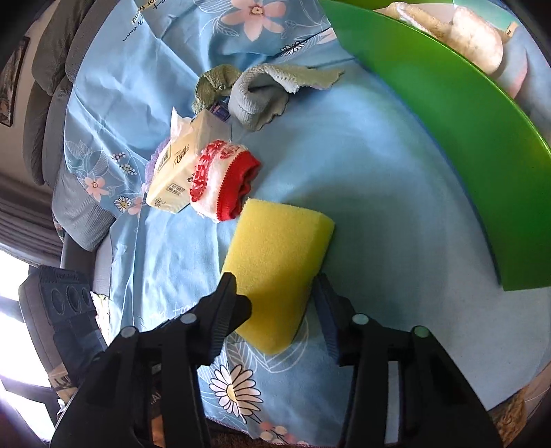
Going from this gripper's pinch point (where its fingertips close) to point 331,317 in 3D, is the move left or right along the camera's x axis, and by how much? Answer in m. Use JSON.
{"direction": "right", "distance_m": 0.022}

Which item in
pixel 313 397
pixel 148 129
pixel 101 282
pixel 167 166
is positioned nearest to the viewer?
pixel 313 397

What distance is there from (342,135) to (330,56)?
128 mm

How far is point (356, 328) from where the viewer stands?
2.82 inches

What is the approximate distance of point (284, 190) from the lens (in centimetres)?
16.9

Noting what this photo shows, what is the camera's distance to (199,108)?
240mm

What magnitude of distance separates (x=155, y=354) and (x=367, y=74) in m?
0.248

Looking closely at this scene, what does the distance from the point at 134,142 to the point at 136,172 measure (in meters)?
0.106

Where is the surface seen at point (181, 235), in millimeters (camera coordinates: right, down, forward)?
(-122, 13, 253)

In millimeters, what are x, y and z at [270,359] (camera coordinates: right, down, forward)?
(-5, 98, 133)

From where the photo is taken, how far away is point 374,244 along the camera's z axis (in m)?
0.116

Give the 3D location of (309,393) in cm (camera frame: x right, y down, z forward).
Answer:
(2.2, 11.4, 10.9)

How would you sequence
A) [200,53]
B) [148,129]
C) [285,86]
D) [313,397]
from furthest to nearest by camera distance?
1. [148,129]
2. [200,53]
3. [285,86]
4. [313,397]

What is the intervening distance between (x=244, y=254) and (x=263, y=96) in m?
0.143

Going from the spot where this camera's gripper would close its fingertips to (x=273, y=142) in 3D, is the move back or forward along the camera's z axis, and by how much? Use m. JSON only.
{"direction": "forward", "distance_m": 0.066}

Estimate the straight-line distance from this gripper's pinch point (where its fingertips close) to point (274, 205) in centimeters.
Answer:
5.0

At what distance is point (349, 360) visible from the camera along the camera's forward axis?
0.215 feet

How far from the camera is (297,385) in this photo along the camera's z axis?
115mm

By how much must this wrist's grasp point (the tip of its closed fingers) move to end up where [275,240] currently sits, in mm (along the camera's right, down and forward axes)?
(-2, -27, 2)

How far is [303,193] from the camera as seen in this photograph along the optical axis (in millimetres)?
158

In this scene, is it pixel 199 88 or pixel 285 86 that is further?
pixel 199 88

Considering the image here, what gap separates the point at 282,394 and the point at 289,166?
183 millimetres

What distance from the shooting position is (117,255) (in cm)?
44.3

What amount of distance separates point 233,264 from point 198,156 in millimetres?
114

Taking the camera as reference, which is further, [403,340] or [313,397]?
[313,397]

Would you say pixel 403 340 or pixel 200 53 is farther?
pixel 200 53

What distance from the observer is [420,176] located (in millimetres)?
106
